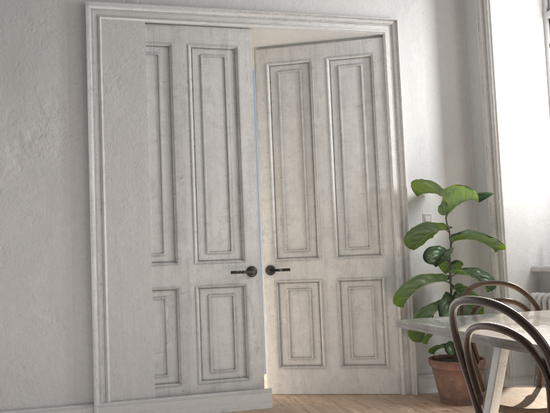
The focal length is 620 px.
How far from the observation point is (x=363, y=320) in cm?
481

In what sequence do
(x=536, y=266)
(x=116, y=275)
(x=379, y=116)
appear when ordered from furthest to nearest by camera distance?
(x=379, y=116) > (x=536, y=266) > (x=116, y=275)

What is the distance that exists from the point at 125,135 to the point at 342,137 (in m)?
1.71

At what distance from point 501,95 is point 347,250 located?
165 centimetres

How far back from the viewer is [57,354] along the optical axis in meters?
4.10

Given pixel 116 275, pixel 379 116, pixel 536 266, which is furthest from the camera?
pixel 379 116

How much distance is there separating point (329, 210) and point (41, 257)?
2179mm

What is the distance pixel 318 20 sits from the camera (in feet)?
15.7

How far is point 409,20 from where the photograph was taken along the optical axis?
502cm

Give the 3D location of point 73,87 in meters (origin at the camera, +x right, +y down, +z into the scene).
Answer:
(-1.41, -0.83, 4.30)

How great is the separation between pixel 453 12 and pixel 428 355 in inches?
109

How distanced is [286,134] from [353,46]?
873 millimetres

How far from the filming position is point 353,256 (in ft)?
15.9

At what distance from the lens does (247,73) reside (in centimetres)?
466

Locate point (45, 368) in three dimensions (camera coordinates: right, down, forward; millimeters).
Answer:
(-1544, 1087, 4071)

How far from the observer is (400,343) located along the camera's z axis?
4.71m

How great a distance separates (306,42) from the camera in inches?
200

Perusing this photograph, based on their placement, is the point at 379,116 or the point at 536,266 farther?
the point at 379,116

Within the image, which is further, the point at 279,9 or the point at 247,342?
the point at 279,9

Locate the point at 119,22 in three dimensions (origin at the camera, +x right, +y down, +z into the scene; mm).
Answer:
(-1116, -1318, 4434)

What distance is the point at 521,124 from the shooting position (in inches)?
187

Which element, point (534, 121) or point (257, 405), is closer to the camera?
point (257, 405)

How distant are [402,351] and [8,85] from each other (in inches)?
136
